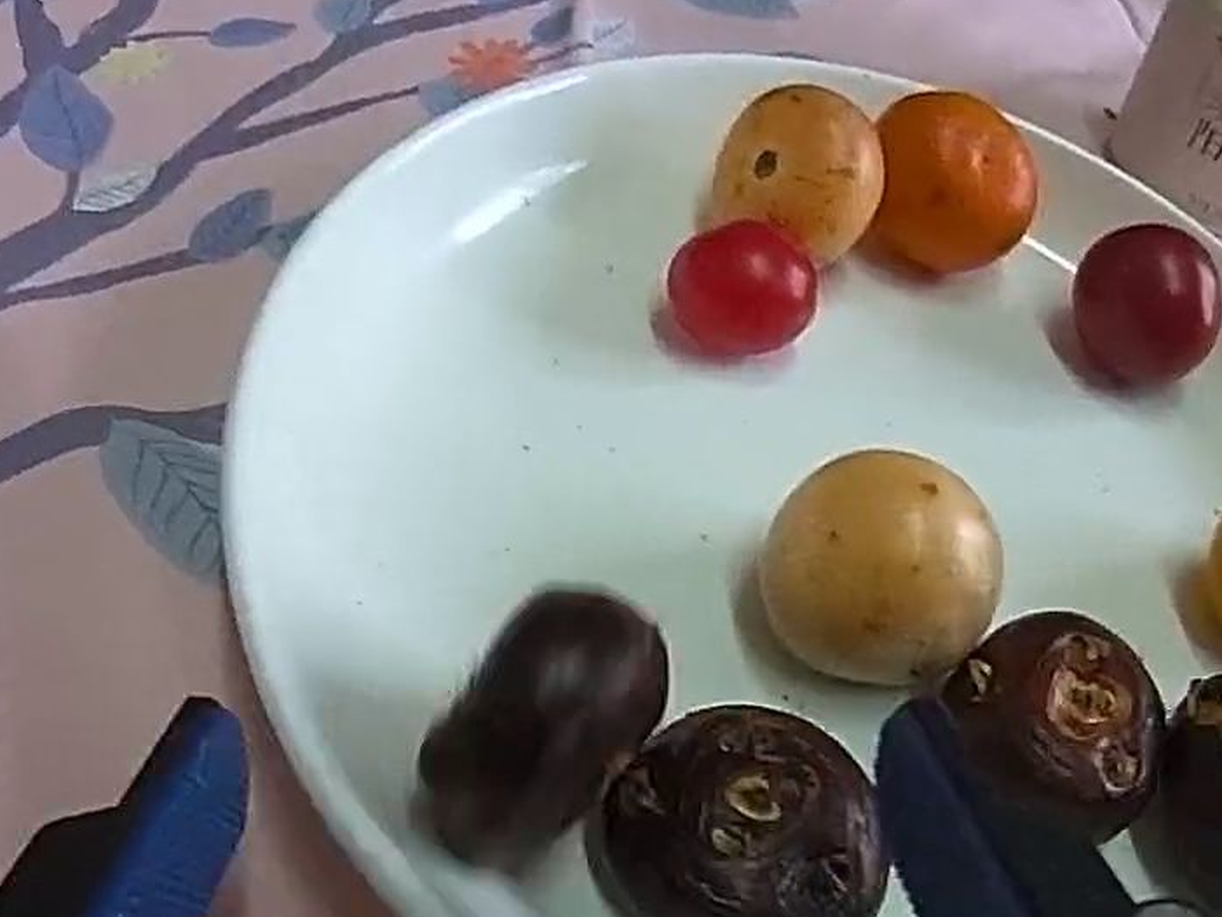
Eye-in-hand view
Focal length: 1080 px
**Question:** When painting this scene from back to front, would the dark chestnut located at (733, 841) be painted before the red fruit located at (743, 283)?
**Answer:** No.

**Question:** In a depth map from this camera where larger values mean farther, would the red fruit located at (743, 283) have a smaller value than the dark chestnut?
**Answer:** No.

